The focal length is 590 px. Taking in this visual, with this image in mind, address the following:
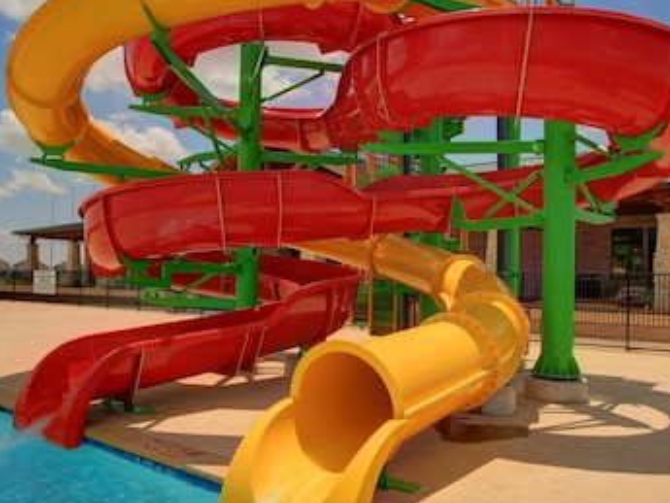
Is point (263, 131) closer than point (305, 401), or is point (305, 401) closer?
point (305, 401)

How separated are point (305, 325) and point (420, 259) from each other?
9.20 feet

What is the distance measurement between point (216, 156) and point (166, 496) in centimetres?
700

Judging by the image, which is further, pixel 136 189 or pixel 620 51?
pixel 136 189

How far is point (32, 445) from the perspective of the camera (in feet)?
23.5

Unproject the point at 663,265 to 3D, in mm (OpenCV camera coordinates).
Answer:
(10524, 467, 19429)

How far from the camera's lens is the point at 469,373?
239 inches

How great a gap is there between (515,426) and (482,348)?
5.48 ft

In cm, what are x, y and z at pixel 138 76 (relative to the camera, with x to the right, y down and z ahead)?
(-376, -333, 1127)

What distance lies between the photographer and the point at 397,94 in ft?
22.1

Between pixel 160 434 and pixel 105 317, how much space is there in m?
17.0

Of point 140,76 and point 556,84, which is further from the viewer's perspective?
point 140,76

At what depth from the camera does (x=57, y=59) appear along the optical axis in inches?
319

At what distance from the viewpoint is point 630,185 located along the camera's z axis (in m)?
10.1

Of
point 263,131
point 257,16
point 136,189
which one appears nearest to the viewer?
point 136,189

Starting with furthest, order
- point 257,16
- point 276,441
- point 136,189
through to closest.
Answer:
point 257,16 → point 136,189 → point 276,441

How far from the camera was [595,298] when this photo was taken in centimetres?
2390

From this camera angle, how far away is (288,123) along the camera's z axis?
546 inches

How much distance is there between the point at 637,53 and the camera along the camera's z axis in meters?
6.39

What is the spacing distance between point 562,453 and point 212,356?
526cm

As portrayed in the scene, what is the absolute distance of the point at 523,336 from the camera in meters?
7.43

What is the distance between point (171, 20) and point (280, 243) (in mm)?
3172

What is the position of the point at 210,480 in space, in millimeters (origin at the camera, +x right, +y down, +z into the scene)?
(-1213, 2233, 5606)
